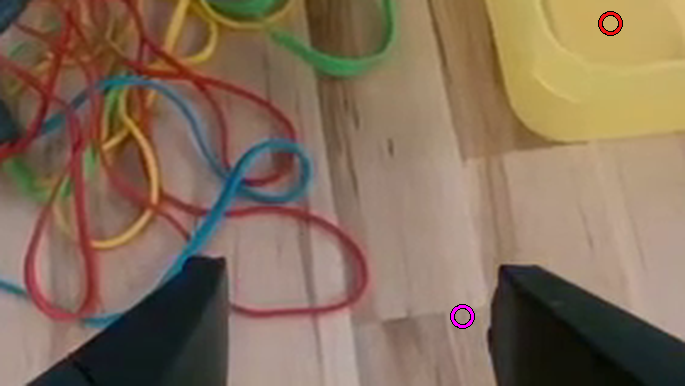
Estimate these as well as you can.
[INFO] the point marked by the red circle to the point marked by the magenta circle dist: 120mm.
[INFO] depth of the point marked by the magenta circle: 246mm.
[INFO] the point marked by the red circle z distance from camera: 282mm.
